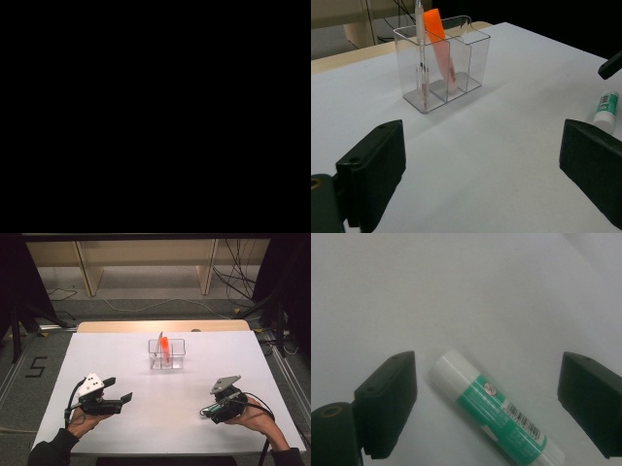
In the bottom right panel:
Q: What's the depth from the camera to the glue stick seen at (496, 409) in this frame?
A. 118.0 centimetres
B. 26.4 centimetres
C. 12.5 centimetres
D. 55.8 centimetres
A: C
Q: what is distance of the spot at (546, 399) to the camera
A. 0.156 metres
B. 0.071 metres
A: A
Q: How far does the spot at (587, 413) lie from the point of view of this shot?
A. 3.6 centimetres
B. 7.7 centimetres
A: B
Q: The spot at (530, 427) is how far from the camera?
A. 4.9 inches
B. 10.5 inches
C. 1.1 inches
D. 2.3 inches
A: A
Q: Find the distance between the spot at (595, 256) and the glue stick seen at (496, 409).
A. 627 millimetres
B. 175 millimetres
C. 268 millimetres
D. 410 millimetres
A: B
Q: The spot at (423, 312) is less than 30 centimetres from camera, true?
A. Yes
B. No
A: A
